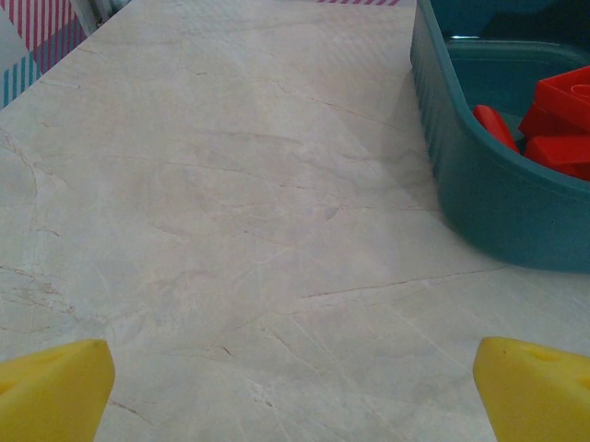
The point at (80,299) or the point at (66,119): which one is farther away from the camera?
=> That would be the point at (66,119).
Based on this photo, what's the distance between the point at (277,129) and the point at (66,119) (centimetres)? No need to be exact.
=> Looks like 15 centimetres.
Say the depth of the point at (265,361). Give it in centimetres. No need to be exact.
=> The depth is 15 centimetres.
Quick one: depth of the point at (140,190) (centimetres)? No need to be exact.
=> Roughly 21 centimetres.
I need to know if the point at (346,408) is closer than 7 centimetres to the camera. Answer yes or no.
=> No.
